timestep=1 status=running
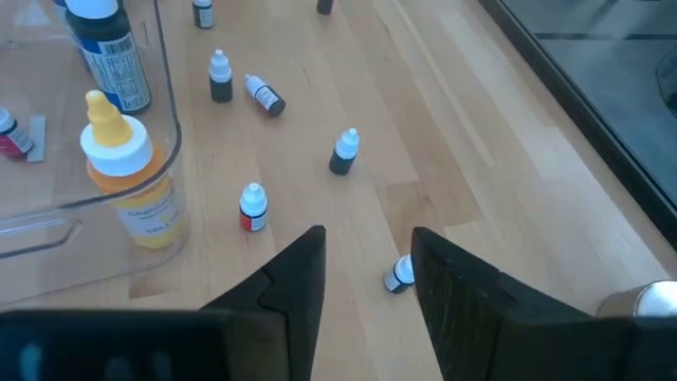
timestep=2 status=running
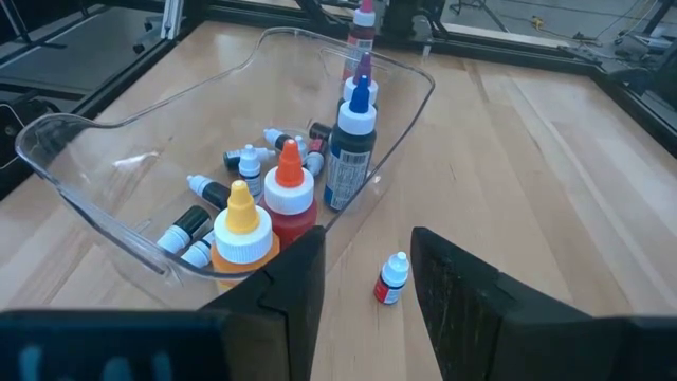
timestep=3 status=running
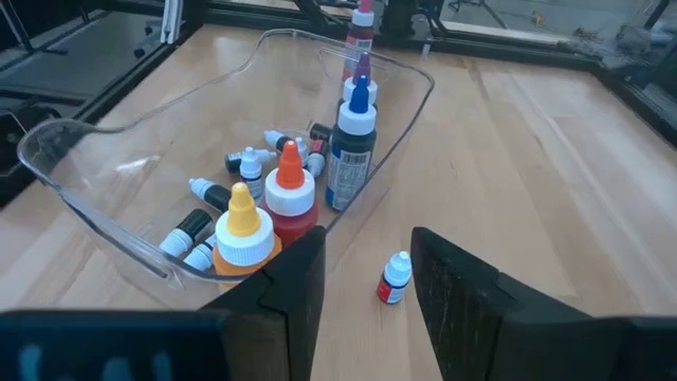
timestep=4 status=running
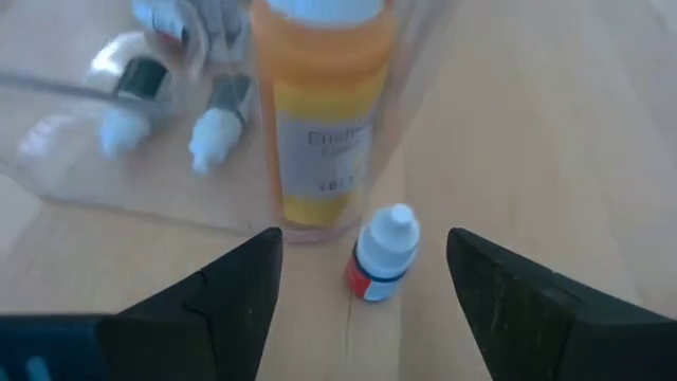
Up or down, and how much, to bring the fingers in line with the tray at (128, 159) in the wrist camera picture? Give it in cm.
up 1.6

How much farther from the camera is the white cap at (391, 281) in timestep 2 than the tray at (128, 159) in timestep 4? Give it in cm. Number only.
7.9

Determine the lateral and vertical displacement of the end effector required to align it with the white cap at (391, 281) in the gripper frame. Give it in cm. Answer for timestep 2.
right 2.5, down 8.2

